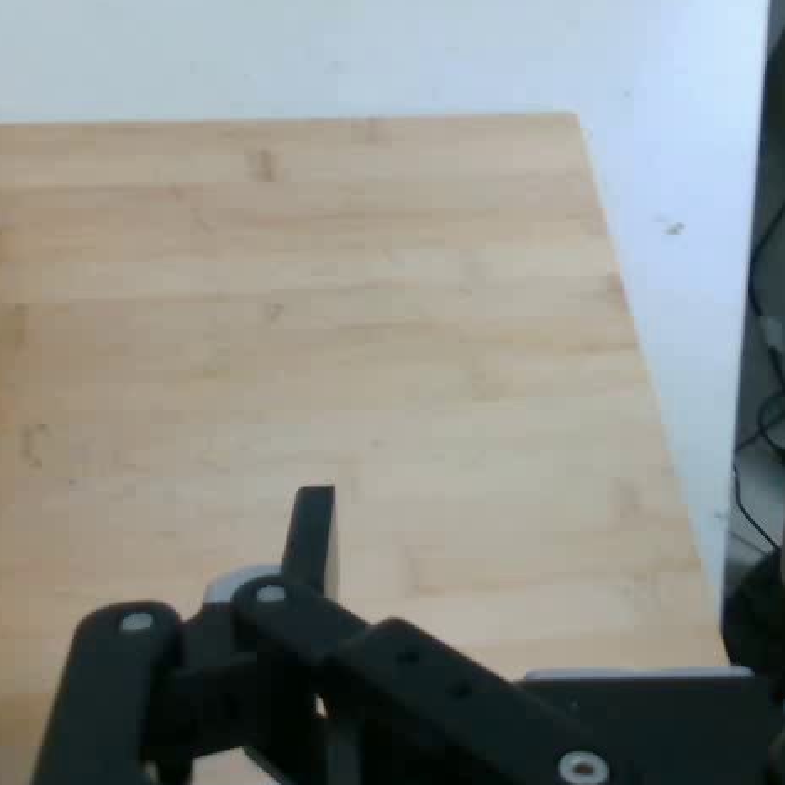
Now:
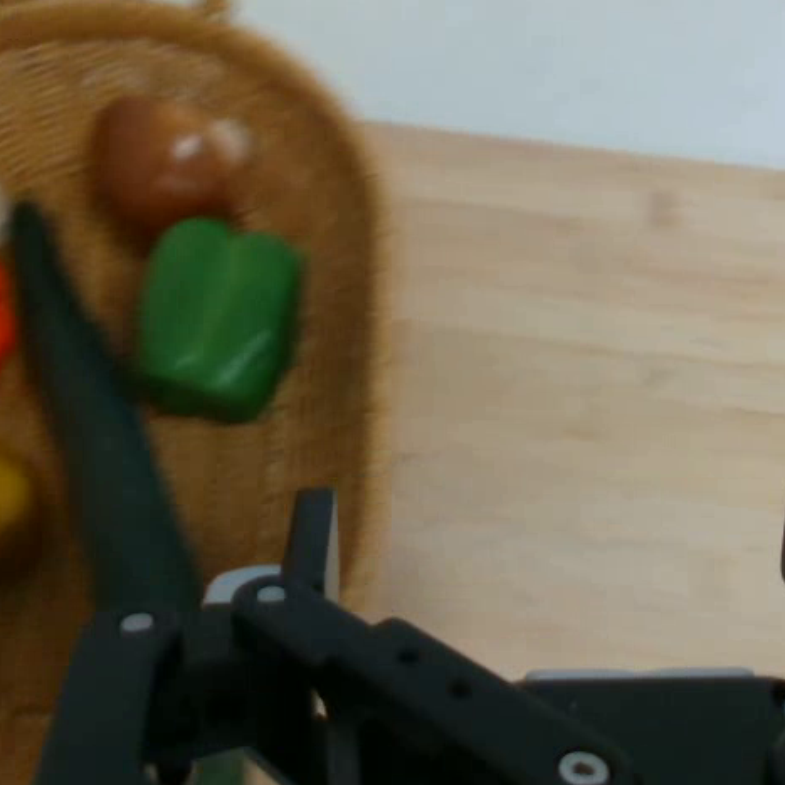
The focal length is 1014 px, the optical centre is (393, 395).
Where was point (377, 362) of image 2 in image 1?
out of view
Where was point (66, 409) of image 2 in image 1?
out of view
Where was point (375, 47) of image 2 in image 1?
out of view
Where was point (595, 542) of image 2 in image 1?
[231, 468]
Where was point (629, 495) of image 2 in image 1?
[259, 420]
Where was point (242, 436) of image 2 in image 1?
out of view
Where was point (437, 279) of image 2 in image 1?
[52, 260]
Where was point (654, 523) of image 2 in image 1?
[285, 440]
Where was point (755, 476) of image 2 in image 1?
[372, 382]
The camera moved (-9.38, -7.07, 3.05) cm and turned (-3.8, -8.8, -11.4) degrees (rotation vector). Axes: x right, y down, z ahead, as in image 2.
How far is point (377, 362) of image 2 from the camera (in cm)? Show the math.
Same point in image 1: out of view, so can't triangulate
Depth by eye ≈ 39.6 cm
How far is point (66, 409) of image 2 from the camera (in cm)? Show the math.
Same point in image 1: out of view, so can't triangulate
Depth by eye ≈ 40.2 cm
